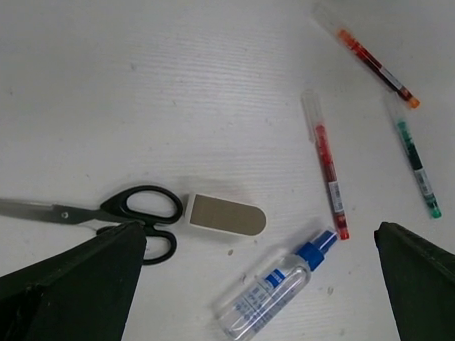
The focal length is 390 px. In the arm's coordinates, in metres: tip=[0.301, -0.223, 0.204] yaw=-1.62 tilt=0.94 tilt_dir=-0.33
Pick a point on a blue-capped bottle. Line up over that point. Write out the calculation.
Blue-capped bottle: at (243, 317)
Going straight down, the gripper lands at: (194, 209)
Offset right in the image ≈ 0.041 m
Offset up in the image ≈ -0.091 m
Image right, in the arm's axes = (cos(yaw), sin(yaw)) = (cos(-1.62), sin(-1.62)) = (-0.049, -0.999)
Image up, in the arm's axes = (-sin(yaw), cos(yaw)) = (0.999, -0.049)
Move = offset right * image right + offset up * image up = 0.041 * (-0.049, -0.999) + (-0.091) * (0.999, -0.049) = (-0.093, -0.037) m
Target = tip + move = (0.301, -0.223) + (-0.093, -0.037) = (0.208, -0.260) m
Distance to move = sqrt((-0.093)^2 + (-0.037)^2) = 0.100 m
Lined up already (within 0.02 m)? 0.100 >= 0.02, so no
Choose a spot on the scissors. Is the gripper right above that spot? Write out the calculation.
Scissors: at (116, 212)
Going straight down, the gripper lands at: (194, 209)
Offset right in the image ≈ -0.056 m
Offset up in the image ≈ -0.002 m
Image right, in the arm's axes = (cos(yaw), sin(yaw)) = (cos(-1.62), sin(-1.62)) = (-0.049, -0.999)
Image up, in the arm's axes = (-sin(yaw), cos(yaw)) = (0.999, -0.049)
Move = offset right * image right + offset up * image up = -0.056 * (-0.049, -0.999) + (-0.002) * (0.999, -0.049) = (0.001, 0.056) m
Target = tip + move = (0.301, -0.223) + (0.001, 0.056) = (0.302, -0.167) m
Distance to move = sqrt(0.001^2 + 0.056^2) = 0.056 m
Lined up (within 0.02 m)? 0.056 >= 0.02, so no
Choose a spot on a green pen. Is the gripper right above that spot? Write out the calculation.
Green pen: at (394, 106)
Going straight down, the gripper lands at: (194, 209)
Offset right in the image ≈ 0.206 m
Offset up in the image ≈ 0.097 m
Image right, in the arm's axes = (cos(yaw), sin(yaw)) = (cos(-1.62), sin(-1.62)) = (-0.049, -0.999)
Image up, in the arm's axes = (-sin(yaw), cos(yaw)) = (0.999, -0.049)
Move = offset right * image right + offset up * image up = 0.206 * (-0.049, -0.999) + 0.097 * (0.999, -0.049) = (0.087, -0.211) m
Target = tip + move = (0.301, -0.223) + (0.087, -0.211) = (0.388, -0.434) m
Distance to move = sqrt(0.087^2 + (-0.211)^2) = 0.228 m
Lined up (within 0.02 m)? 0.228 >= 0.02, so no
